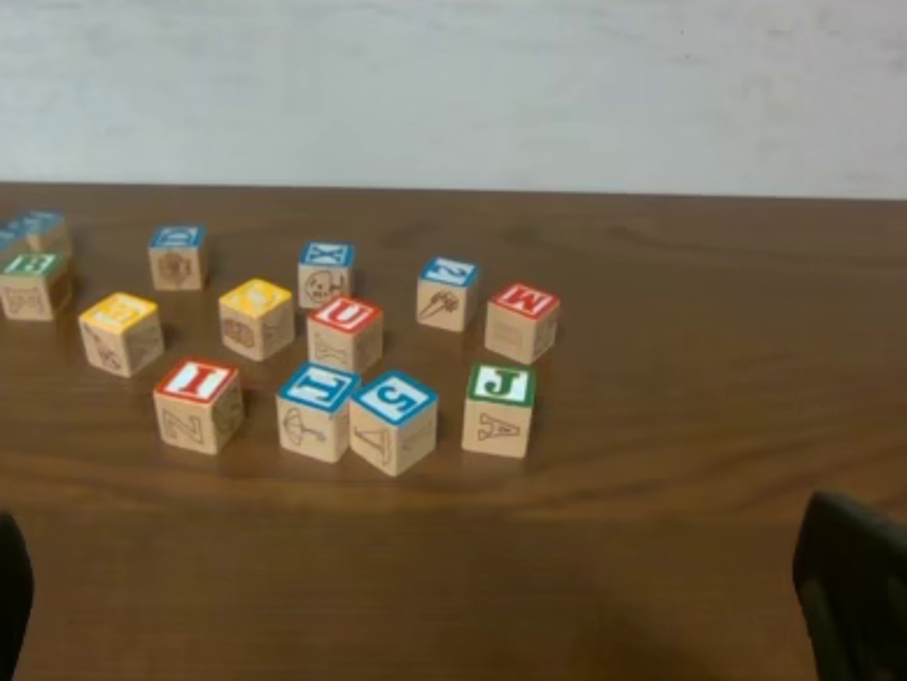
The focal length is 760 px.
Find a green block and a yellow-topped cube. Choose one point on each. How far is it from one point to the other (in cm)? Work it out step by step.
Green block: pixel (500, 383), depth ≈ 34.7 cm
Yellow-topped cube: pixel (255, 309), depth ≈ 40.0 cm
Gap in the image plane ≈ 12.6 cm
Depth gap = 40.0 - 34.7 = 5.3 cm
Total distance = √(gap in the image plane² + depth gap²) = √(12.6² + 5.3²) = 13.7 cm
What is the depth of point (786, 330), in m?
0.447
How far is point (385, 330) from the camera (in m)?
0.440
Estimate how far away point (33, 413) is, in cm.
37.0
